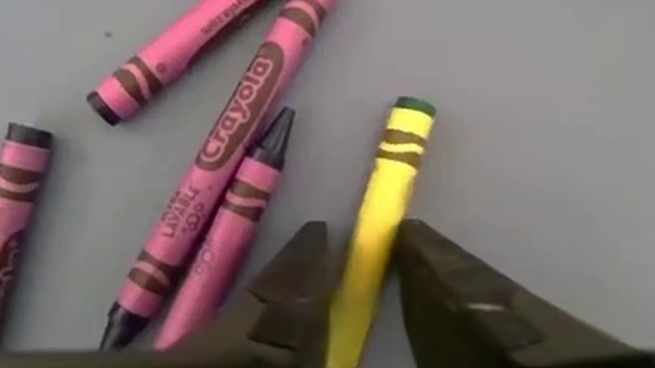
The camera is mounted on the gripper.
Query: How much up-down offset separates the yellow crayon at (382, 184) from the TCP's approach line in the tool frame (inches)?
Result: up by 0.6 inches
